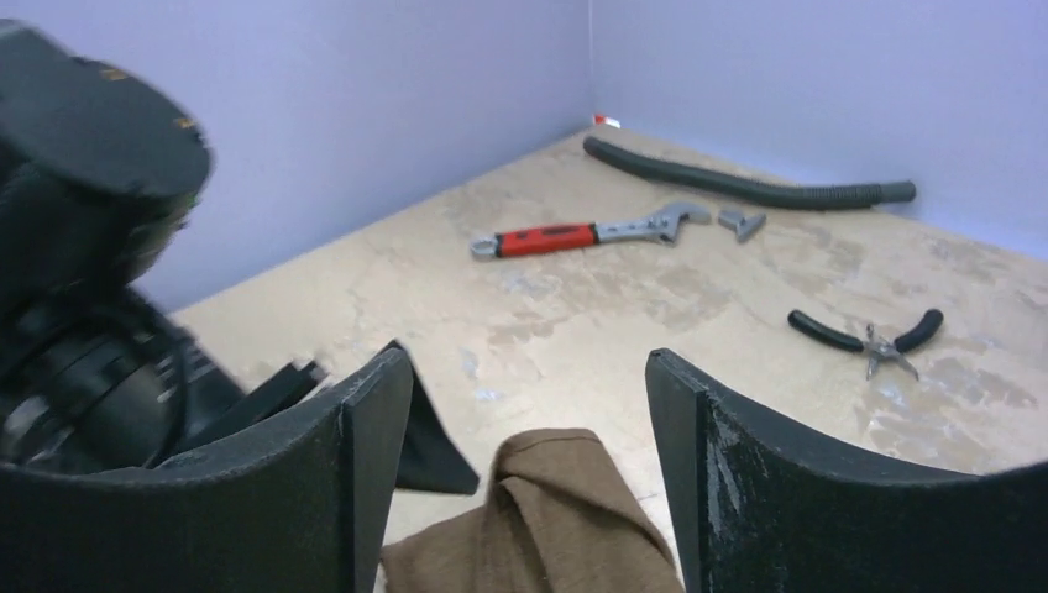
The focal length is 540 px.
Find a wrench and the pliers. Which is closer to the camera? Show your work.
Wrench: pixel (544, 240), depth: about 55.4 cm
Pliers: pixel (885, 351), depth: about 39.7 cm
Compare the depths: 39.7 < 55.4
Closer to the camera: pliers
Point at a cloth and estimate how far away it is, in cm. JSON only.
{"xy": [557, 536], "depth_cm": 30.1}
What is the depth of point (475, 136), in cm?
74.9
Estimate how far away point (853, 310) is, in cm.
44.7
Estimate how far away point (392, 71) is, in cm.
63.7
